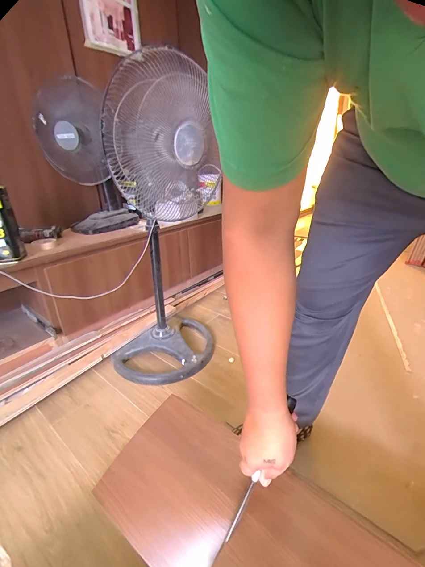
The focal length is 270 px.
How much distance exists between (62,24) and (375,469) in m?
1.904

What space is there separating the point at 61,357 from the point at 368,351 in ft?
3.883

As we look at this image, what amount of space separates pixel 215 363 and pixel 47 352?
654mm

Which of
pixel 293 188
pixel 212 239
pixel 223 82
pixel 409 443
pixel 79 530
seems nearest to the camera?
pixel 223 82

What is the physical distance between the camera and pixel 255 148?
241 mm

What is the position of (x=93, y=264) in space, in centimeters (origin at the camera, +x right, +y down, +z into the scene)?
(-48.2, -7.7, 110.4)

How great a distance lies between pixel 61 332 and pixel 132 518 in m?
0.859

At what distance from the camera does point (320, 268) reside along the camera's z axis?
0.513 meters

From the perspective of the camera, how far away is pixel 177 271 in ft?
4.973

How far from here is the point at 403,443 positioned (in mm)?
750

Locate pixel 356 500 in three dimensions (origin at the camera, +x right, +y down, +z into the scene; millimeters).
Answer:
(326, 489, 615)

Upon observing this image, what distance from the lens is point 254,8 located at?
180 millimetres

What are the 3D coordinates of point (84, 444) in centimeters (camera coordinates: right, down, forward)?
(-36.3, 45.4, 77.1)

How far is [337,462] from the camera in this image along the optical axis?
0.707 metres

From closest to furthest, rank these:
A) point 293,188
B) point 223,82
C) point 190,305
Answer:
1. point 223,82
2. point 293,188
3. point 190,305

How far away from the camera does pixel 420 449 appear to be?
72.8cm

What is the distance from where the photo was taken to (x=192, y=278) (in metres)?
1.683

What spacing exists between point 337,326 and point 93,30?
1575 millimetres

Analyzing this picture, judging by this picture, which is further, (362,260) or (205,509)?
(362,260)

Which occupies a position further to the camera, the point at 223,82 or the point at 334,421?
the point at 334,421

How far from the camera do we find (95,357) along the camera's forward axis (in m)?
0.999

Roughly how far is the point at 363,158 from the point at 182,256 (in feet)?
3.755

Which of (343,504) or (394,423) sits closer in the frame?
(343,504)
